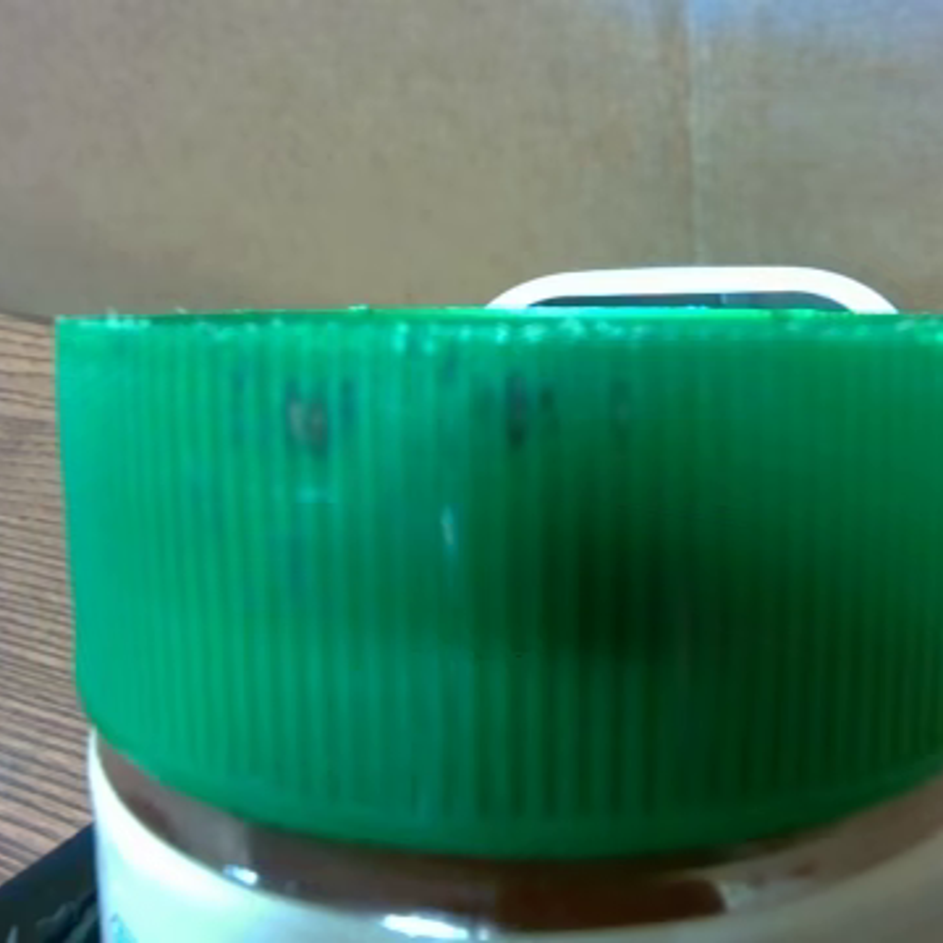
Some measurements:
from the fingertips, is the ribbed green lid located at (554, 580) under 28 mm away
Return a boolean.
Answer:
false
